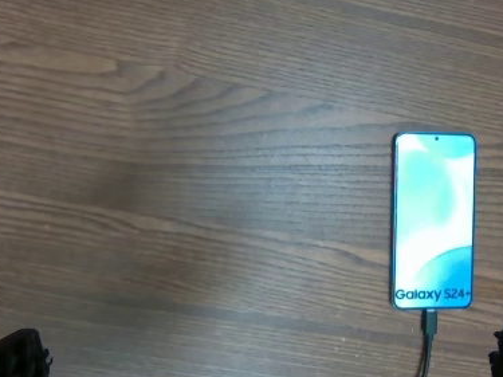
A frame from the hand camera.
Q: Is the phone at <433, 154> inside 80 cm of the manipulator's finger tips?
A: yes
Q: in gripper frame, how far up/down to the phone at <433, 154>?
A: 6.0 cm down
